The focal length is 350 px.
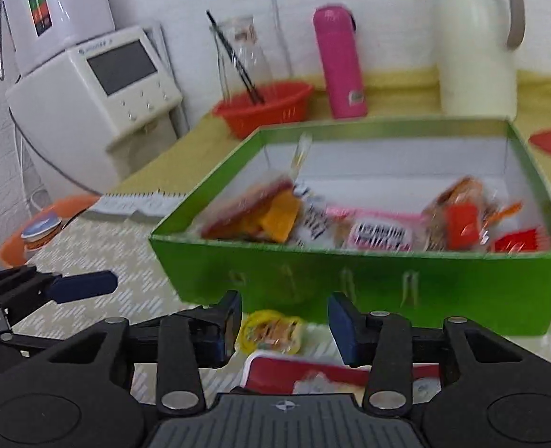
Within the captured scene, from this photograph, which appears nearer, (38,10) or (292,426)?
(292,426)

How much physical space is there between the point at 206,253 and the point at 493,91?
0.456 meters

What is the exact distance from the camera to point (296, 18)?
58.6cm

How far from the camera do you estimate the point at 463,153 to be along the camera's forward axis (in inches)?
12.57

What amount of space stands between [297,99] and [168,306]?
0.388 meters

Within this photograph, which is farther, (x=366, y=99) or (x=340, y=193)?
(x=366, y=99)

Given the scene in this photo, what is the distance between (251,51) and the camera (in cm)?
54.4

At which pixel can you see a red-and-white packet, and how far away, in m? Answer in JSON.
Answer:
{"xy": [309, 377], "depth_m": 0.188}

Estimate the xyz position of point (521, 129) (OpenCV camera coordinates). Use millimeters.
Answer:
(352, -133, 404)

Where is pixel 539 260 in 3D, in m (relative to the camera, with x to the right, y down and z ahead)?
(0.130, 0.019, 0.139)

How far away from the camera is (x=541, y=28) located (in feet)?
1.307

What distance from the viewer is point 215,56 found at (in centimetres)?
69.9

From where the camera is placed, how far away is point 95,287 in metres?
0.230

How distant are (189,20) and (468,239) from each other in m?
0.730

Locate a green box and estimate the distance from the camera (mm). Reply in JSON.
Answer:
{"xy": [370, 286], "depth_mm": 192}

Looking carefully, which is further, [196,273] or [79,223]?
[79,223]

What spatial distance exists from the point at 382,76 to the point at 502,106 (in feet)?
0.756

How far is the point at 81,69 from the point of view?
565mm

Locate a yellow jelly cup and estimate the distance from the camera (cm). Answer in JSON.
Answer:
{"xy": [270, 332], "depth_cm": 21.8}

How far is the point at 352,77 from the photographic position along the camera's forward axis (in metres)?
0.535
